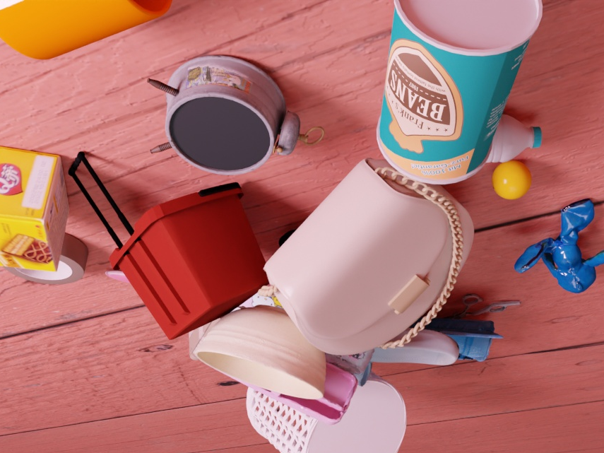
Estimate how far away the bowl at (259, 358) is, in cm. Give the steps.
Edge pixels: (198, 341), (325, 377)
Physical span ≈ 15.1 cm
Apparent span = √((325 - 198)² + (377 - 341)²) = 132 px
Focal length ≈ 650 px
Distance = focal length × physical span / apparent span = 650 × 15.1 / 132 = 74.4 cm
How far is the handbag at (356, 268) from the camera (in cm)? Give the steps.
Edge pixels: (445, 190), (306, 338)
Physical span ≈ 21.5 cm
Apparent span = √((445 - 306)² + (338 - 190)²) = 203 px
Distance = focal length × physical span / apparent span = 650 × 21.5 / 203 = 68.8 cm
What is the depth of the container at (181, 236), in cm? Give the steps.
Edge pixels: (84, 151), (170, 339)
Physical span ≈ 22.0 cm
Apparent span = √((170 - 84)² + (339 - 151)²) = 207 px
Distance = focal length × physical span / apparent span = 650 × 22.0 / 207 = 69.1 cm
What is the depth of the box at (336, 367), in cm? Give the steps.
Edge pixels: (235, 309), (366, 382)
Physical span ≈ 18.8 cm
Apparent span = √((366 - 235)² + (382 - 309)²) = 150 px
Distance = focal length × physical span / apparent span = 650 × 18.8 / 150 = 81.5 cm
